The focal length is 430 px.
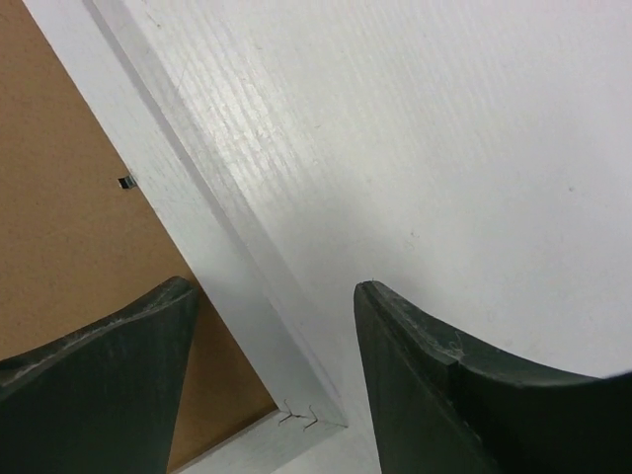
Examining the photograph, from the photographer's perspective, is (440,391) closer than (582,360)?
Yes

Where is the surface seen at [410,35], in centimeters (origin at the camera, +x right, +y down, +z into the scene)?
(3.6, -7.9, 16.9)

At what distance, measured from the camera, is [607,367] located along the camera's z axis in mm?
182

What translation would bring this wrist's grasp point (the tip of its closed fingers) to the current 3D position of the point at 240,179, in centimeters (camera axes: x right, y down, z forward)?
(-1.5, -4.1, 1.9)

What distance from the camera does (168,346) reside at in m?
0.110

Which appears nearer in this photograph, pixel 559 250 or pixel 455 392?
pixel 455 392

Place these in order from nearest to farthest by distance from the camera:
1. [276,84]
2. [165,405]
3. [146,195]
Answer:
[165,405] < [146,195] < [276,84]

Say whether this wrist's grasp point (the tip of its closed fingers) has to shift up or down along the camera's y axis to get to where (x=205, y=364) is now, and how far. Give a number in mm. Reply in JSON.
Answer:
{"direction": "down", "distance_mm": 28}

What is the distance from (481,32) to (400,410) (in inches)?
5.80

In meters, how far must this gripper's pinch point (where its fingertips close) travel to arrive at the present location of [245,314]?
0.015

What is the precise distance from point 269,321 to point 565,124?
0.138 metres

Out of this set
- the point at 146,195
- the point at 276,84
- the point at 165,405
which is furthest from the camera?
the point at 276,84

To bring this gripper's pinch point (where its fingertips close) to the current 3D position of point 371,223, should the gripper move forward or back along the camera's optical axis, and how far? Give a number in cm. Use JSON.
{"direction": "forward", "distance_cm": 2.4}

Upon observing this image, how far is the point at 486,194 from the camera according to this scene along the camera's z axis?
17.5 cm

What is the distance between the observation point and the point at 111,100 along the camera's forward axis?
14.4 centimetres

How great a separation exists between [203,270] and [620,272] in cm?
16.4

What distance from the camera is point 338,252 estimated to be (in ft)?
0.564

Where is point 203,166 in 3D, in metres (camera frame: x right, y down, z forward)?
(-0.044, -0.028, 0.166)

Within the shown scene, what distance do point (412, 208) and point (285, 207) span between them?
50 millimetres

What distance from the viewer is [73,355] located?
0.076m

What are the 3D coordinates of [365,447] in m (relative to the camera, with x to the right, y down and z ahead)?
(0.020, 0.087, 0.177)

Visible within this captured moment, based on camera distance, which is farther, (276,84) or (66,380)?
(276,84)

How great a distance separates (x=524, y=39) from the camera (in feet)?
0.566

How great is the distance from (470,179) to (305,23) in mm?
89

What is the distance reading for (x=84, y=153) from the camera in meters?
0.146

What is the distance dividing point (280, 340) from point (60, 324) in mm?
80

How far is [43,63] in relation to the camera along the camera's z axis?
5.66 inches
